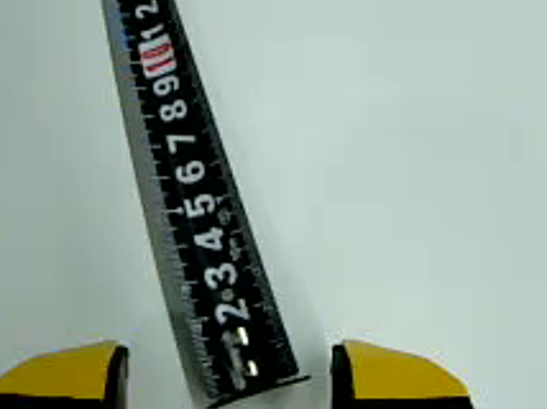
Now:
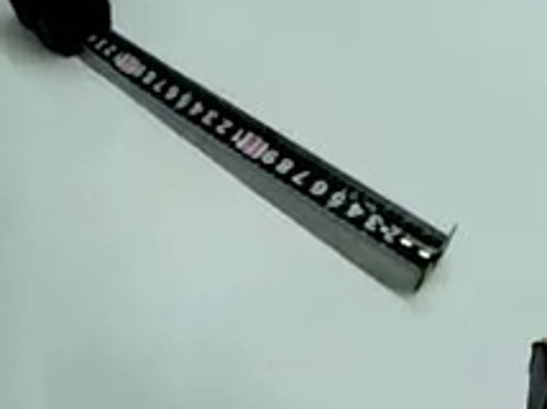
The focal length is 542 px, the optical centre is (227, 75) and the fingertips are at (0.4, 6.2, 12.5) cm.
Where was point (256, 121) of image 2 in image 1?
[184, 23]
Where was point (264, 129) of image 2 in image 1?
[182, 40]
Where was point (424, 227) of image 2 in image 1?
[277, 331]
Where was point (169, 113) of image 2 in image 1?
out of view
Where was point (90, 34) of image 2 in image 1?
out of view
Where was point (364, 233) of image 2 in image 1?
[193, 285]
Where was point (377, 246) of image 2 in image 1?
[194, 312]
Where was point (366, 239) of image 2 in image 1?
[191, 295]
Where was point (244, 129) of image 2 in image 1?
[164, 25]
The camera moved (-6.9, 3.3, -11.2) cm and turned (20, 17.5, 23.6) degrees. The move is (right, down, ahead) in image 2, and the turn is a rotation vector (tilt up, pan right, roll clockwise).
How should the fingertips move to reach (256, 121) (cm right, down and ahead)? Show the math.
Match in image 1: (184, 23)
Lens distortion: small
Without the rotation = (184, 23) rotated by (-20, -17.5, -23.6) degrees = (28, 277)
Parallax in x = 28 - 256 = -228 px
Pixels from centre = 28 - 227 = -199 px
Depth = (focal length × move right - pixels from centre × move ahead) / parallax = (542 × (-6.9) - (-199) × (-11.2)) / (-228) = (-3739.8 - 2228.8) / (-228) = -5968.6 / (-228) = 26.2 cm
Right of the camera = (x - centre x) × depth / focal length = (256 - 227) × 26.2 / 542 = 1.4 cm
Down from the camera = (y - centre y) × depth / focal length = (121 - 75) × 26.2 / 542 = 2.2 cm
From the fingertips = (right, down, depth) - fingertips = (1.4, 2.2, 26.2) - (0.4, 6.2, 12.5) = (1.0, -4.0, 13.7) cm
Between the fingers? no
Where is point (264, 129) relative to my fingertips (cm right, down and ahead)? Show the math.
Match in image 1: (182, 40)
Lens distortion: small
Without the rotation = (182, 40) rotated by (-20, -17.5, -23.6) degrees = (32, 296)
Parallax in x = 32 - 264 = -232 px
Pixels from centre = 32 - 227 = -195 px
Depth = (focal length × move right - pixels from centre × move ahead) / parallax = (542 × (-6.9) - (-195) × (-11.2)) / (-232) = (-3739.8 - 2184) / (-232) = -5923.8 / (-232) = 25.5 cm
Right of the camera = (x - centre x) × depth / focal length = (264 - 227) × 25.5 / 542 = 1.7 cm
Down from the camera = (y - centre y) × depth / focal length = (129 - 75) × 25.5 / 542 = 2.5 cm
From the fingertips = (right, down, depth) - fingertips = (1.7, 2.5, 25.5) - (0.4, 6.2, 12.5) = (1.3, -3.7, 13.0) cm
Between the fingers? no
